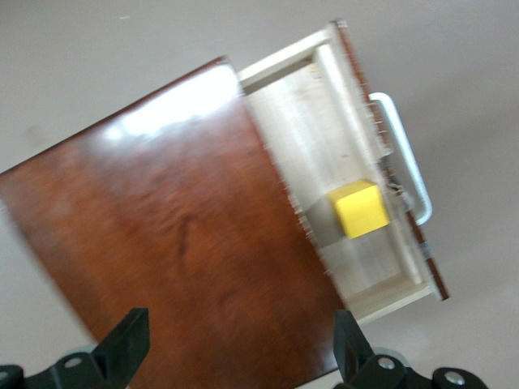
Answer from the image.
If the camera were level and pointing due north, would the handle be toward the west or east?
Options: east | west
east
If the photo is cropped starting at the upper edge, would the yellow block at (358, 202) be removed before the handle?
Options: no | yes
no
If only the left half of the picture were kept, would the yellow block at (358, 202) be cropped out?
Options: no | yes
yes
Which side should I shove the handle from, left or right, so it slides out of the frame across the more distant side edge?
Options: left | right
right
